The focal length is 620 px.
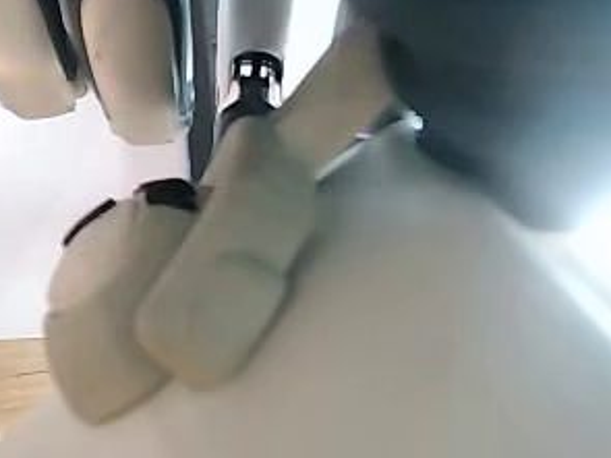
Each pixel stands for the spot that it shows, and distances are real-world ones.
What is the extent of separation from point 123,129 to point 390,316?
0.087m

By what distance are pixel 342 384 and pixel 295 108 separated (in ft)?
0.096

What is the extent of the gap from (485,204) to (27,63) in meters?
0.086

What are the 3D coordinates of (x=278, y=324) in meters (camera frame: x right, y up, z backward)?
(-0.003, -0.010, -0.066)

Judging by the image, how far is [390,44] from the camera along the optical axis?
63 millimetres

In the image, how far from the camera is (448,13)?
5.6cm

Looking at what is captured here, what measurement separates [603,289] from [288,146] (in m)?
0.037

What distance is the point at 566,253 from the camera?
7.0 centimetres

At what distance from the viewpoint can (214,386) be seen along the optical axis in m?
0.061

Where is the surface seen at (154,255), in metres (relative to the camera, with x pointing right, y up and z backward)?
(-0.016, -0.003, -0.066)

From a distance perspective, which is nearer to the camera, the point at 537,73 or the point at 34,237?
the point at 537,73

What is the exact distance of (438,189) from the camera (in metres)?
0.072

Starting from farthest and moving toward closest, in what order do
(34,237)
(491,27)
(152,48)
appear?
(34,237) > (152,48) > (491,27)

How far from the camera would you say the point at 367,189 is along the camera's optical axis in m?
0.073

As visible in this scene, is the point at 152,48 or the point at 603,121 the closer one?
the point at 603,121

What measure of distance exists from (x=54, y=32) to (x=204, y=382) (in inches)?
3.07

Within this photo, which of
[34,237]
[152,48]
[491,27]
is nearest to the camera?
[491,27]

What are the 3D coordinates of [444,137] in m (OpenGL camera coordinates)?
(0.014, 0.010, -0.069)

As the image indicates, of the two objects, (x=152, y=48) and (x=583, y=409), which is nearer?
(x=583, y=409)

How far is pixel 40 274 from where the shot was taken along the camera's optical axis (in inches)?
7.72

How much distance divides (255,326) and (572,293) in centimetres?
3.1

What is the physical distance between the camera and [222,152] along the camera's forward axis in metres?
0.074

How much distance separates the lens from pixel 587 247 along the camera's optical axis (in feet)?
0.241
